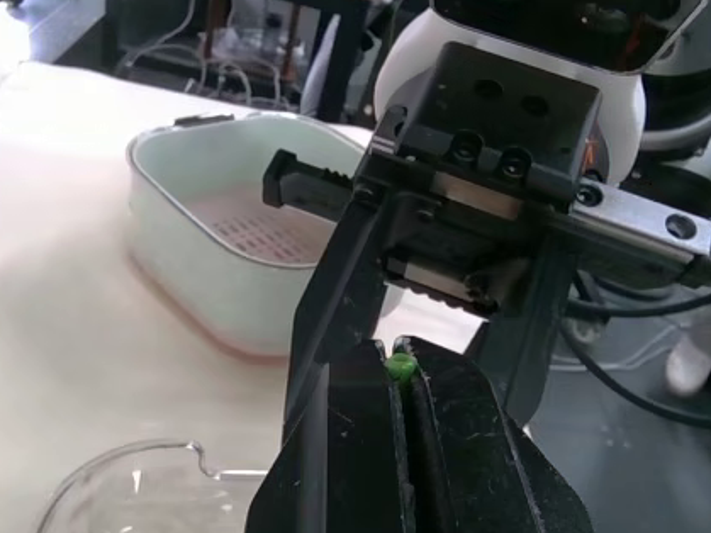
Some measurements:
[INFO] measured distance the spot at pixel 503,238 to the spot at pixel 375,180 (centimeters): 3.0
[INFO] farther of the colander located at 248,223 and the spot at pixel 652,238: colander located at 248,223
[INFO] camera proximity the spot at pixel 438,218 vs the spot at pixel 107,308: spot at pixel 438,218
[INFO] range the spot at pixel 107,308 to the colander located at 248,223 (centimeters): 11.3
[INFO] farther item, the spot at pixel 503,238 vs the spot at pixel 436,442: spot at pixel 503,238
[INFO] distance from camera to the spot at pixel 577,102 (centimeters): 14.4
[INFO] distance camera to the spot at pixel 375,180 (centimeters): 14.5
